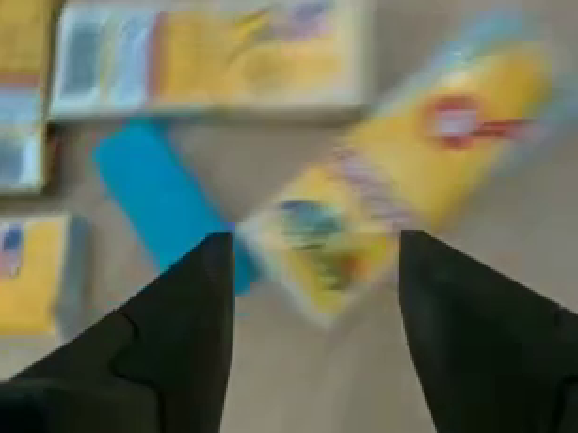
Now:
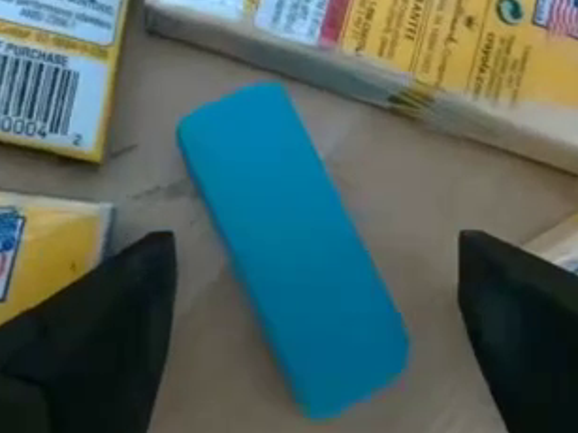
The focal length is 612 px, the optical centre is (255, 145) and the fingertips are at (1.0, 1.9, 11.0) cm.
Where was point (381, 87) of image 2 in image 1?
[194, 112]
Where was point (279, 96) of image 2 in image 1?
[140, 133]
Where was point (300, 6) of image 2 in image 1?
[131, 85]
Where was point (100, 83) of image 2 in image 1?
[37, 156]
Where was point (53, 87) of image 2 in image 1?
[10, 159]
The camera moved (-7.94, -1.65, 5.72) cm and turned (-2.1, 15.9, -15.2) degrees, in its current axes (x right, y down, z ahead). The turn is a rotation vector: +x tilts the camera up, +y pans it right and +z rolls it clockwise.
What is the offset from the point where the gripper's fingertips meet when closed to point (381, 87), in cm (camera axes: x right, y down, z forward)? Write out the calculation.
Same point in image 1: (194, 112)
Lens distortion: small
With the camera's turn undone = (194, 112) rotated by (2.1, -15.9, 15.2) degrees = (30, 47)
Shift in x = 30 - 381 = -351 px
Pixels from centre = 30 - 255 = -225 px
Depth = (focal length × move right - pixels from centre × move ahead) / shift = (612 × (-7.94) - (-225) × 5.72) / (-351) = (-4859.28 - (-1287)) / (-351) = -3572.28 / (-351) = 10.2 cm
Right of the camera = (x - centre x) × depth / focal length = (381 - 255) × 10.2 / 612 = 2.1 cm
Down from the camera = (y - centre y) × depth / focal length = (87 - 145) × 10.2 / 612 = -1.0 cm
From the fingertips = (right, down, depth) - fingertips = (2.1, -1.0, 10.2) - (1.0, 1.9, 11.0) = (1.1, -2.9, -0.8) cm
Is that point where the fingertips would close? no
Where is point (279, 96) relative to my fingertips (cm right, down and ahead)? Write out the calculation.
Same point in image 1: (140, 133)
Lens distortion: small
With the camera's turn undone = (140, 133) rotated by (2.1, -15.9, 15.2) degrees = (-38, 52)
Shift in x = -38 - 279 = -317 px
Pixels from centre = -38 - 255 = -293 px
Depth = (focal length × move right - pixels from centre × move ahead) / shift = (612 × (-7.94) - (-293) × 5.72) / (-317) = (-4859.28 - (-1675.96)) / (-317) = -3183.32 / (-317) = 10.0 cm
Right of the camera = (x - centre x) × depth / focal length = (279 - 255) × 10.0 / 612 = 0.4 cm
Down from the camera = (y - centre y) × depth / focal length = (96 - 145) × 10.0 / 612 = -0.8 cm
From the fingertips = (right, down, depth) - fingertips = (0.4, -0.8, 10.0) - (1.0, 1.9, 11.0) = (-0.6, -2.7, -1.0) cm
Is that point where the fingertips would close? no
